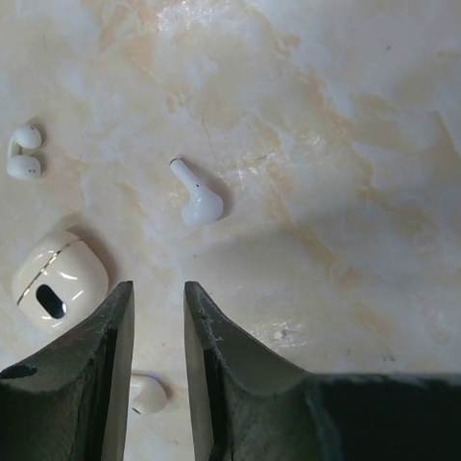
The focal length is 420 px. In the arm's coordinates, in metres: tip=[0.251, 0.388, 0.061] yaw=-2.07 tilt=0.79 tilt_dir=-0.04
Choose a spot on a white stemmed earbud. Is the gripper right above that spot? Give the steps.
White stemmed earbud: pixel (24, 170)
Where the gripper would land: (201, 262)
Offset right in the picture ≈ -0.092 m
Offset up in the picture ≈ 0.040 m
Picture right, in the arm's axes = (cos(yaw), sin(yaw)) = (cos(-2.07), sin(-2.07)) = (-0.479, -0.878)
Picture up, in the arm's axes = (-sin(yaw), cos(yaw)) = (0.878, -0.479)
Move = offset right · picture right + offset up · picture up = -0.092 · (-0.479, -0.878) + 0.040 · (0.878, -0.479) = (0.079, 0.062) m
New position = tip + move = (0.251, 0.388) + (0.079, 0.062) = (0.330, 0.450) m
Length of the move = √(0.079² + 0.062²) = 0.100 m
Lined up (within 0.02 m)? 0.100 ≥ 0.02, so no
